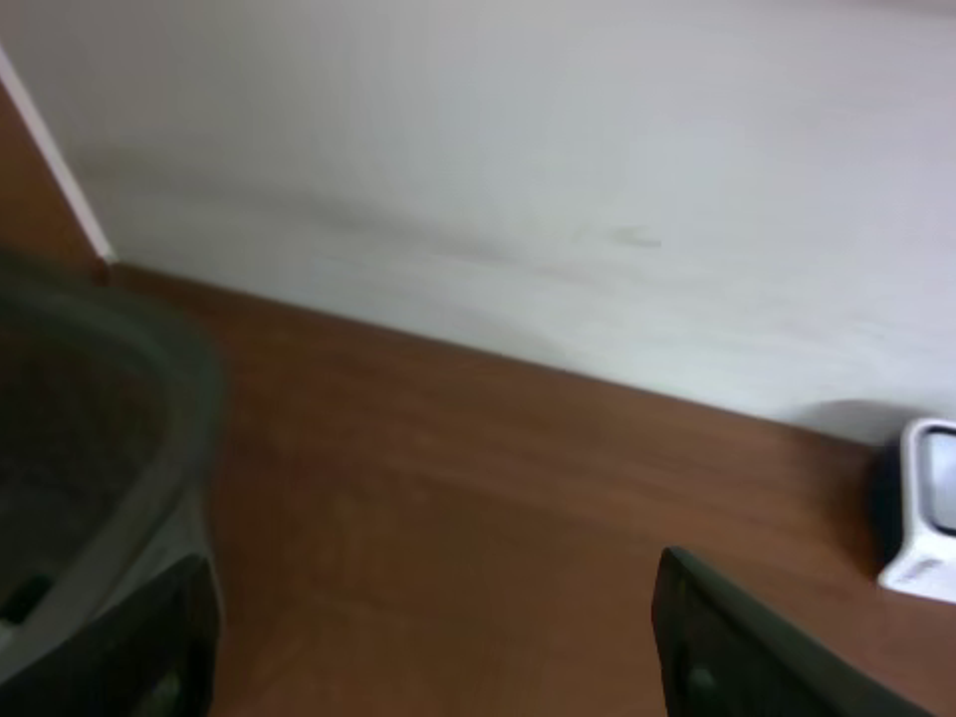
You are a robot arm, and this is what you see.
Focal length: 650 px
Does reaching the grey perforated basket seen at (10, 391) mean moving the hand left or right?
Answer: left
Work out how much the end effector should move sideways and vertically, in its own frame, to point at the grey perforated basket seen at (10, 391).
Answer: left by 26 cm, down by 11 cm
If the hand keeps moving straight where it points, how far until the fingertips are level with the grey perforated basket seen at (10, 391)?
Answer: about 26 cm
